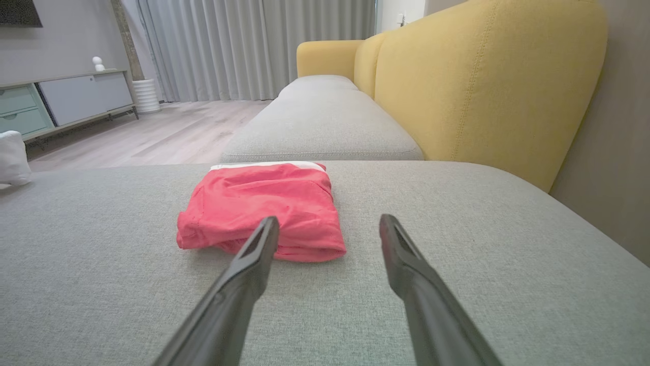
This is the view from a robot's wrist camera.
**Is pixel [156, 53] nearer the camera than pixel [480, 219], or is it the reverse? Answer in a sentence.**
Looking at pixel [156, 53] and pixel [480, 219], what sits nearer the lens is pixel [480, 219].

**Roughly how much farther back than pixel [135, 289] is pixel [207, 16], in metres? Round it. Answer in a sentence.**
Subtracting the depth of pixel [135, 289] from that of pixel [207, 16] gives 2.9 m.

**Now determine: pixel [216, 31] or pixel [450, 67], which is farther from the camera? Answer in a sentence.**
Of pixel [216, 31] and pixel [450, 67], the more remote from the camera is pixel [216, 31].

